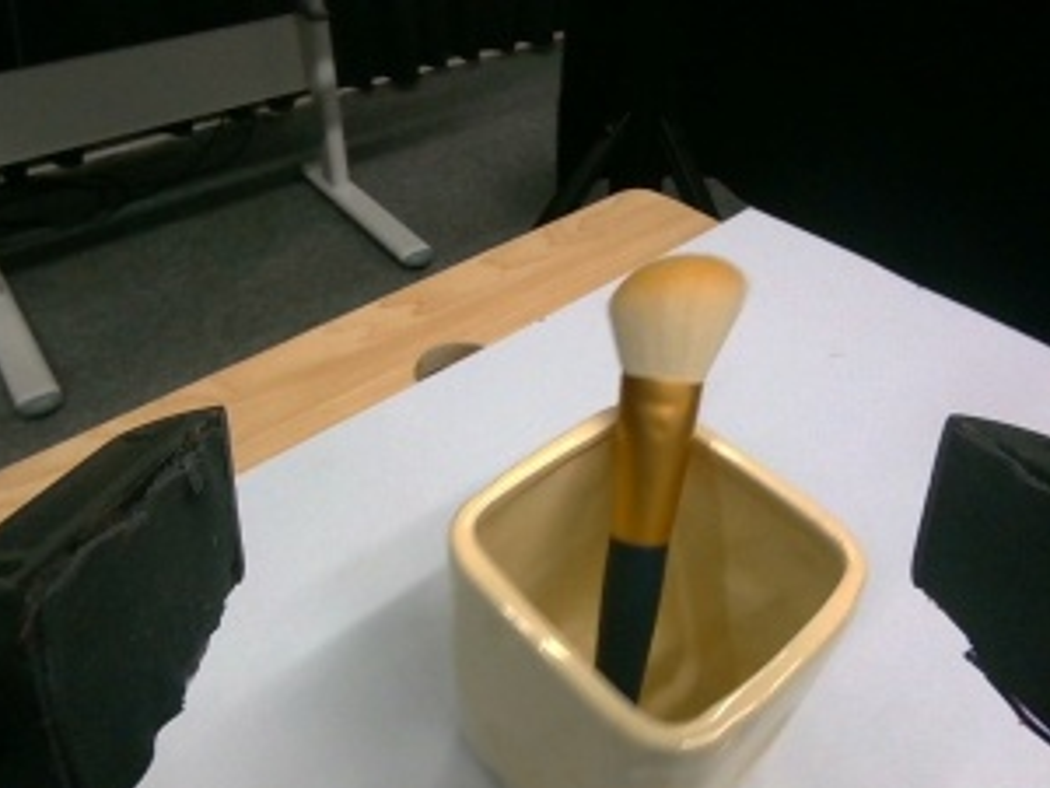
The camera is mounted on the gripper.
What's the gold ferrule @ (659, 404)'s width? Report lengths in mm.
20 mm

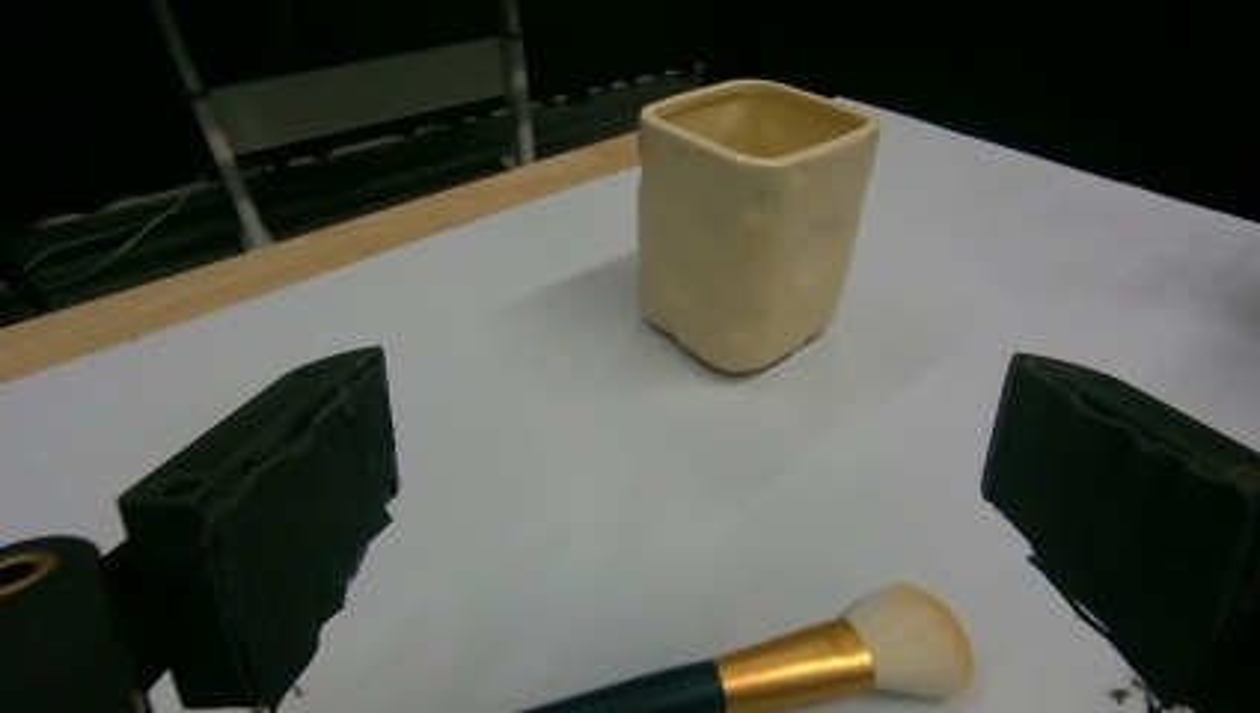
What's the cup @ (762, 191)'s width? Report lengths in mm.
98 mm

